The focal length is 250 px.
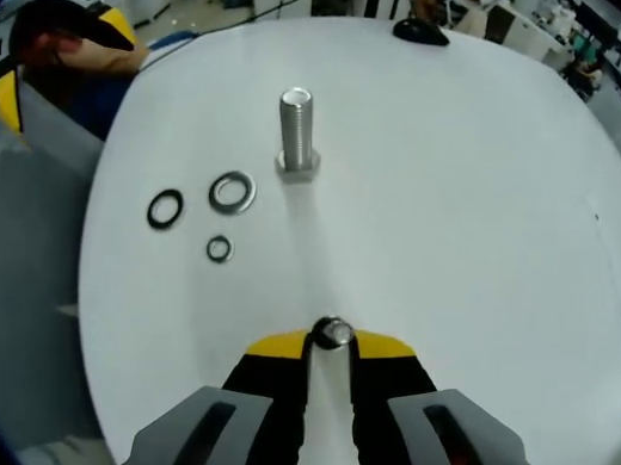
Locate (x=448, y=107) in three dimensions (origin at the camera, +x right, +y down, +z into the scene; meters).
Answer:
(0.153, -0.138, 0.226)

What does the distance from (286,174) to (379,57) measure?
0.23 m

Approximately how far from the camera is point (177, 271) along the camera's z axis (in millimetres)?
153

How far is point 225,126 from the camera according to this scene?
8.12 inches

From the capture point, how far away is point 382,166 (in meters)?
0.19

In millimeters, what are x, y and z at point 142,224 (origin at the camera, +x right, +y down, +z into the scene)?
(-131, -5, 166)

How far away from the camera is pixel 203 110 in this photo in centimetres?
21.8

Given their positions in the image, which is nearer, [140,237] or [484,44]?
[140,237]

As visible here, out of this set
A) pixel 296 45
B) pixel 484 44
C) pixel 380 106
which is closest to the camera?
pixel 380 106

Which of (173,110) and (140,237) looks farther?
(173,110)

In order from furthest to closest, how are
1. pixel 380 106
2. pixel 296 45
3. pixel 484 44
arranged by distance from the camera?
pixel 484 44, pixel 296 45, pixel 380 106

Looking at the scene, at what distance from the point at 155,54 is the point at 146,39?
3.46 m

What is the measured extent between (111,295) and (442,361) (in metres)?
0.23

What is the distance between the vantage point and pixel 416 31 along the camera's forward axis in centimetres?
28.5

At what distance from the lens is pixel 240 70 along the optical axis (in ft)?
0.81

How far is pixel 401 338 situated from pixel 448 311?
1.45 inches

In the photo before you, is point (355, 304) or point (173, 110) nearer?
point (355, 304)

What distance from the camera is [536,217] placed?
0.561 feet

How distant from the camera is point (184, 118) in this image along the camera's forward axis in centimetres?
21.4

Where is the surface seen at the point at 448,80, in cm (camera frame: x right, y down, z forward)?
(18.1, -20.0, 25.4)

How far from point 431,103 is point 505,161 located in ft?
0.34

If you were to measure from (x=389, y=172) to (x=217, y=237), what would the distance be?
13.5 centimetres

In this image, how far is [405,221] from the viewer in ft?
0.55
